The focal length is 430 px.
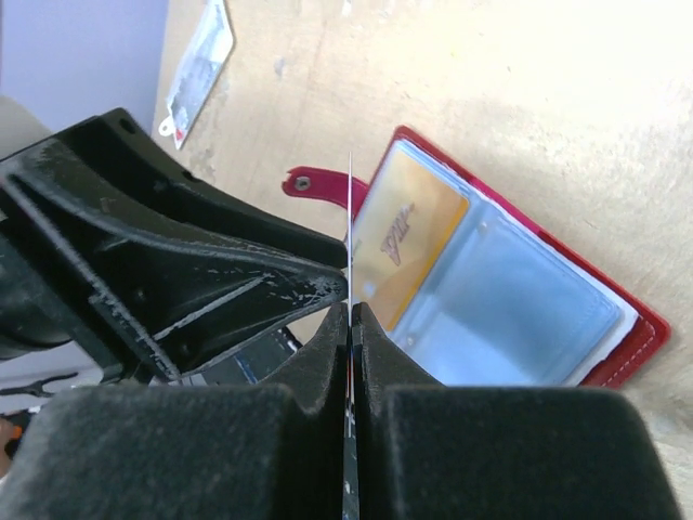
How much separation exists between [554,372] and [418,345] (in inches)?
2.86

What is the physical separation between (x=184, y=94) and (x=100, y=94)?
0.19 metres

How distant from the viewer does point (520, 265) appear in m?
0.17

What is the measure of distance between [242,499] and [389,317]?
20.7cm

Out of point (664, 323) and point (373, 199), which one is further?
point (373, 199)

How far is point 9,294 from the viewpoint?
0.516ft

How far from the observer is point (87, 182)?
14.3 centimetres

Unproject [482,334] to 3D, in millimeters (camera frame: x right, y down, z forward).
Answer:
(58, 31, 190)

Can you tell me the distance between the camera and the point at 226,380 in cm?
40.6

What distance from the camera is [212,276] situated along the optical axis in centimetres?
16.4

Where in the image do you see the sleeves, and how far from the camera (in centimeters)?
(520, 293), 17.5 centimeters

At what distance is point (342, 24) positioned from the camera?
0.904 ft

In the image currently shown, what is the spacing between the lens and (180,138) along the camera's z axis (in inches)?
20.12

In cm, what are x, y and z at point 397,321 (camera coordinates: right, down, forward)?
(2.4, 3.0, 23.0)

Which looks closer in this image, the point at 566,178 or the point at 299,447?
the point at 299,447

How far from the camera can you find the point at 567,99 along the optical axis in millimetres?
167

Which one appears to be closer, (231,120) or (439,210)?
(439,210)

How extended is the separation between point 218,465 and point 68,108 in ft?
2.31
